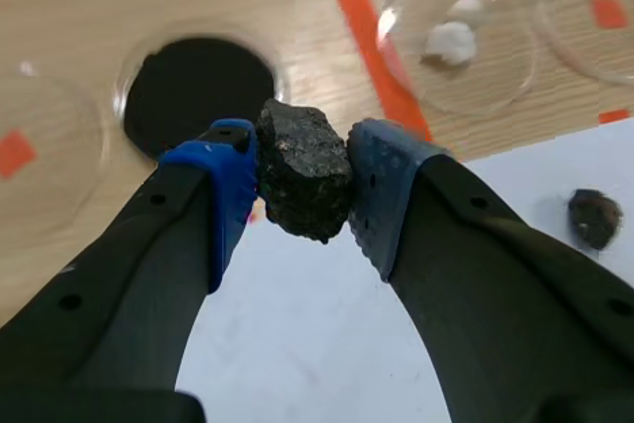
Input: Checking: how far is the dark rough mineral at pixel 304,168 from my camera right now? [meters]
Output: 0.141 m
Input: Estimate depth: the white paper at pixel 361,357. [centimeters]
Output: 23.4 cm
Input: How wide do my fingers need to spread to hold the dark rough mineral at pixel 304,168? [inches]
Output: 1.0 in
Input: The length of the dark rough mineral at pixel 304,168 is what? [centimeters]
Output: 4.0 cm
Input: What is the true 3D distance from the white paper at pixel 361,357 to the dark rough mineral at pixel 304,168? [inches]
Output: 5.2 in
